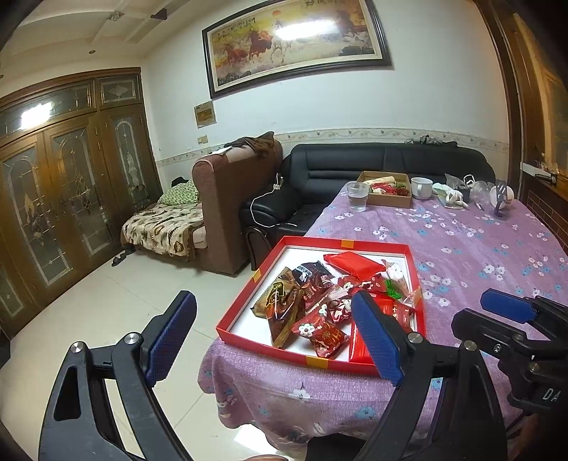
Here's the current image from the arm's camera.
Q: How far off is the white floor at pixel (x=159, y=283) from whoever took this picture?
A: Approximately 5.5 feet
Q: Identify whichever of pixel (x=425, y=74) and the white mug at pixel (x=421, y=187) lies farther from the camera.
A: Pixel (x=425, y=74)
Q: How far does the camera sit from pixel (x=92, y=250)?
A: Approximately 6.7 feet
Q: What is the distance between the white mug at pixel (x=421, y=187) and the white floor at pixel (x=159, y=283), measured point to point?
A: Approximately 6.3 feet
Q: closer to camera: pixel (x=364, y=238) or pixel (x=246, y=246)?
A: Pixel (x=364, y=238)
